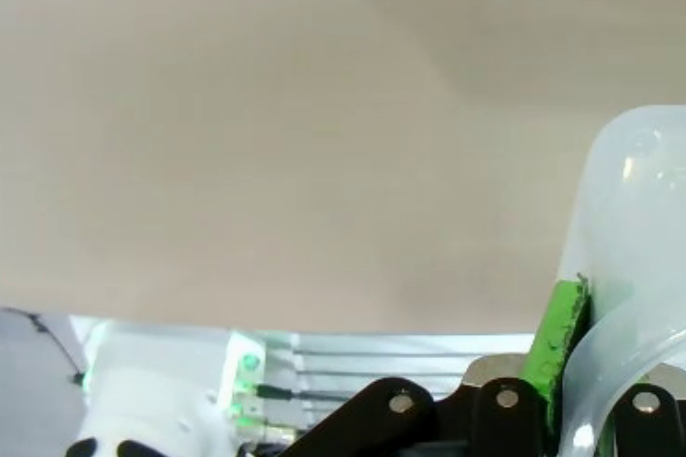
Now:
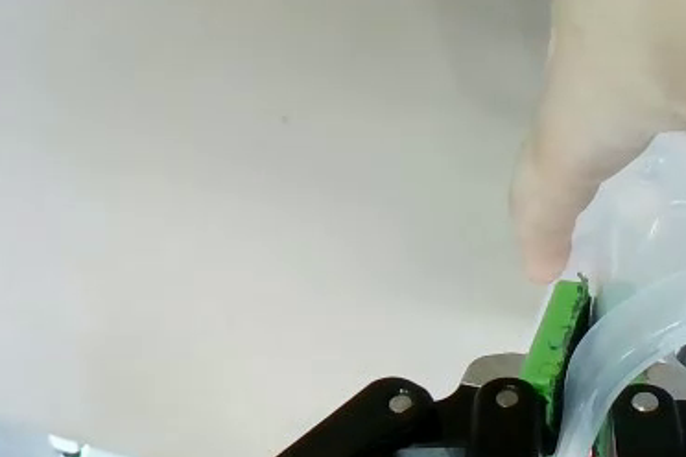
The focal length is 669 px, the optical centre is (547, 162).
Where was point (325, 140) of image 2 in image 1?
out of view
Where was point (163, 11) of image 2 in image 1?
out of view
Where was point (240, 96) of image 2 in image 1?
out of view
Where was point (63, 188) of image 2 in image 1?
out of view
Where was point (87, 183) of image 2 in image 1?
out of view
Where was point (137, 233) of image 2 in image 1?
out of view
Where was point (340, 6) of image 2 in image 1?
out of view
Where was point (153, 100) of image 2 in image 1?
out of view
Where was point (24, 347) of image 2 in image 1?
out of view
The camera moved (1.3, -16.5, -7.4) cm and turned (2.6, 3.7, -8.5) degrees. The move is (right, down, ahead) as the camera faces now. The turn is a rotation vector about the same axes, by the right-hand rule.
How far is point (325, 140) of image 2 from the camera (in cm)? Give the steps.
Same point in image 1: out of view, so can't triangulate
Depth by eye: about 32.7 cm
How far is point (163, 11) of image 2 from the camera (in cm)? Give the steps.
Same point in image 1: out of view, so can't triangulate
Depth by eye: about 28.1 cm
